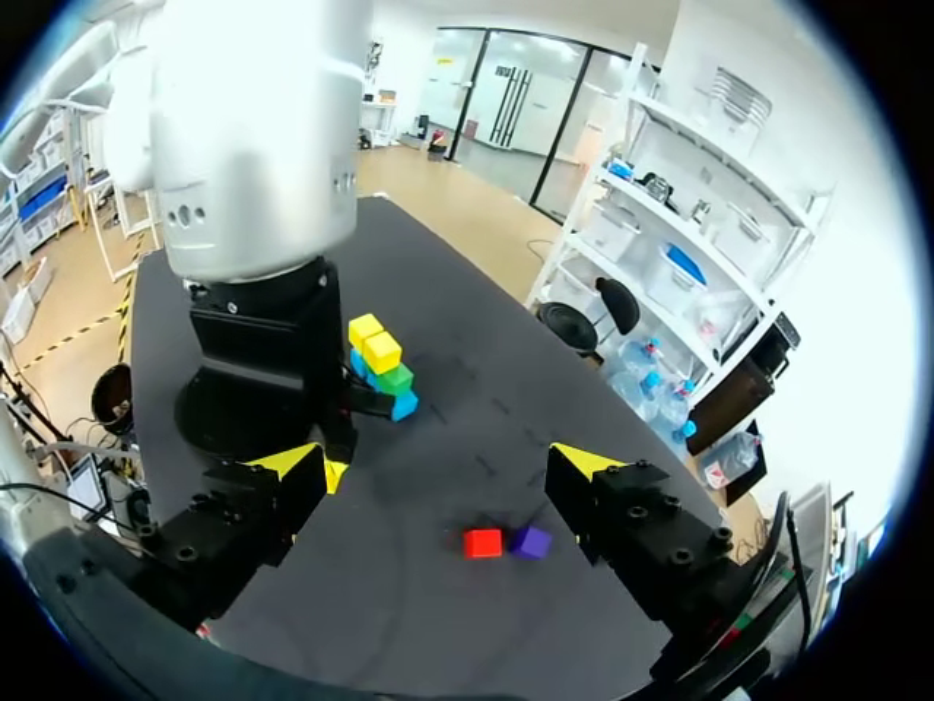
How wide is the yellow cube seen at (381, 349), so I know how far to open the claw?
A. 12.3 cm
B. 4.0 cm
C. 21.6 cm
D. 7.0 cm
B
What depth does the camera see the yellow cube seen at (381, 349) at?
A. 80.1 cm
B. 50.8 cm
C. 32.3 cm
D. 126.2 cm
C
